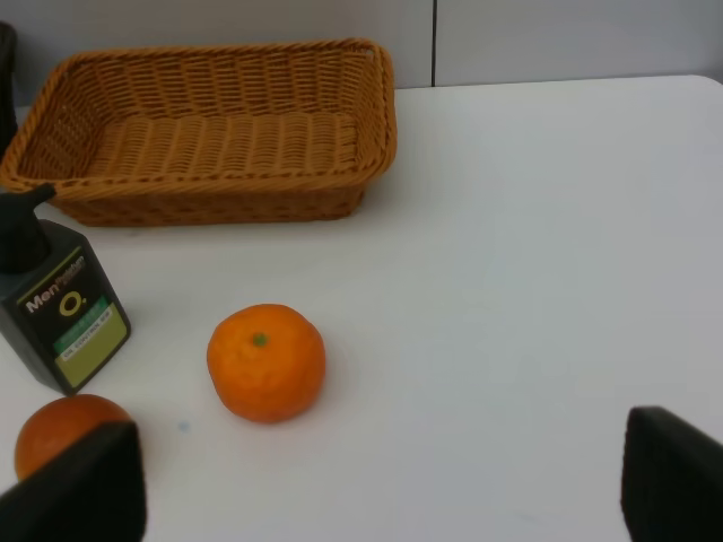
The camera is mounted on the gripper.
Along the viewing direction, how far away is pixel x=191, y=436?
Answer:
I'd say 0.423 m.
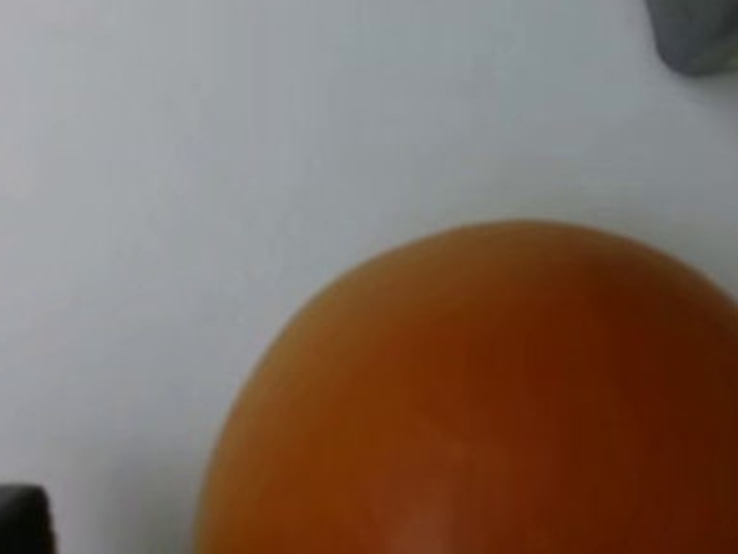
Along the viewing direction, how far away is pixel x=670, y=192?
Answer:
I'd say 0.136 m.
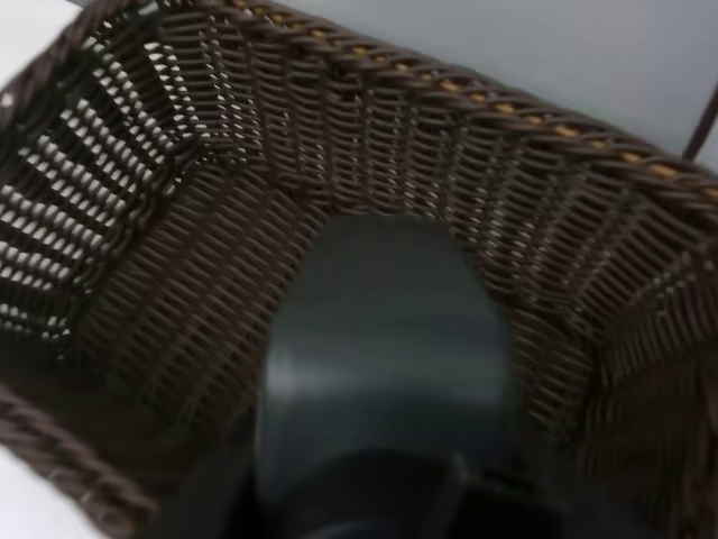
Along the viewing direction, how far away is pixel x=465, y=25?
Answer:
I'd say 0.320 m.
